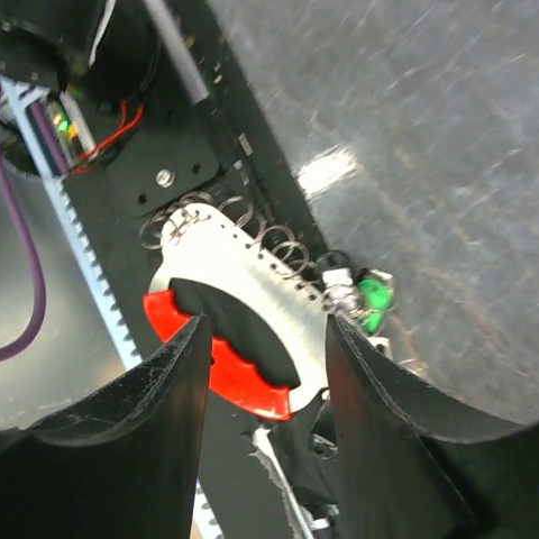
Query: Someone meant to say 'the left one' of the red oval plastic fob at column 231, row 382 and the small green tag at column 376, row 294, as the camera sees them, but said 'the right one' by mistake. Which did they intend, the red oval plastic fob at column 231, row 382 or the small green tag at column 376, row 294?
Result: the red oval plastic fob
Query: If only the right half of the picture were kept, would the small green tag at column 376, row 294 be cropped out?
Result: no
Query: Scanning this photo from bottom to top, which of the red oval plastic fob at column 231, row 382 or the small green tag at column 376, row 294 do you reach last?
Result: the small green tag
